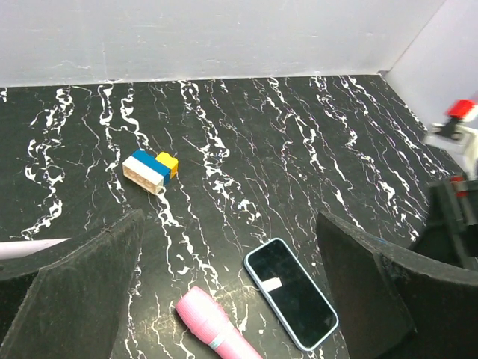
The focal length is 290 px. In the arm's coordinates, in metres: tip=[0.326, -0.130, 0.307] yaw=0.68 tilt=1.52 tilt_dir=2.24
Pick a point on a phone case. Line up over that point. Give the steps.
Phone case: at (251, 272)
Going straight down, the gripper lands at: (176, 326)
Error right in the picture ≈ 0.097 m
Error up in the picture ≈ 0.075 m
Picture right, in the arm's axes = (cos(yaw), sin(yaw)) = (cos(0.68), sin(0.68)) = (0.778, 0.629)
Picture up, in the arm's axes = (-sin(yaw), cos(yaw)) = (-0.629, 0.778)
Move = error right × picture right + error up × picture up = 0.097 × (0.778, 0.629) + 0.075 × (-0.629, 0.778) = (0.028, 0.119) m
Goal = tip + move = (0.326, -0.130) + (0.028, 0.119) = (0.354, -0.011) m
Length of the move = √(0.028² + 0.119²) = 0.122 m
Lined up already (within 0.02 m)? 0.122 ≥ 0.02, so no
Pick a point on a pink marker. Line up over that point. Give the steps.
Pink marker: at (203, 315)
Going straight down, the gripper lands at: (176, 326)
Error right in the picture ≈ 0.026 m
Error up in the picture ≈ 0.006 m
Picture right, in the arm's axes = (cos(yaw), sin(yaw)) = (cos(0.68), sin(0.68)) = (0.778, 0.629)
Picture up, in the arm's axes = (-sin(yaw), cos(yaw)) = (-0.629, 0.778)
Move = error right × picture right + error up × picture up = 0.026 × (0.778, 0.629) + 0.006 × (-0.629, 0.778) = (0.016, 0.021) m
Goal = tip + move = (0.326, -0.130) + (0.016, 0.021) = (0.342, -0.109) m
Length of the move = √(0.016² + 0.021²) = 0.026 m
Lined up already (within 0.02 m)? 0.026 ≥ 0.02, so no
